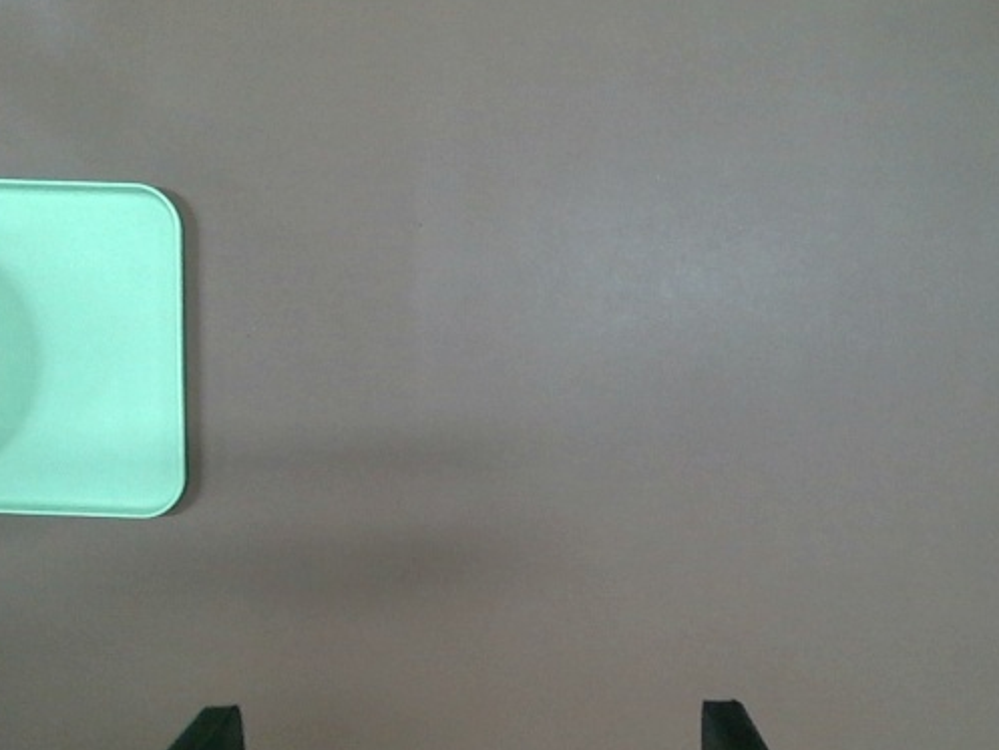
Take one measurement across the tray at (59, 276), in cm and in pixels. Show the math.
True span ≈ 26.7 cm
Edge pixels: (32, 181), (32, 513)
Span in pixels = 513 - 181 = 332 px
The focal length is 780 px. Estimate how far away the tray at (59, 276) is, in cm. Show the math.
Distance = focal length * true span / span in pixels = 780 * 26.7 / 332 = 62.7 cm
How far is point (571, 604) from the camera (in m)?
0.644
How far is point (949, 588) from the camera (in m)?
0.637
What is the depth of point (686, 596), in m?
0.642
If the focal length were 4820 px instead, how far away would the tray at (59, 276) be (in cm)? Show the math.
Distance = focal length * true span / span in pixels = 4820 * 26.7 / 332 = 387.6 cm
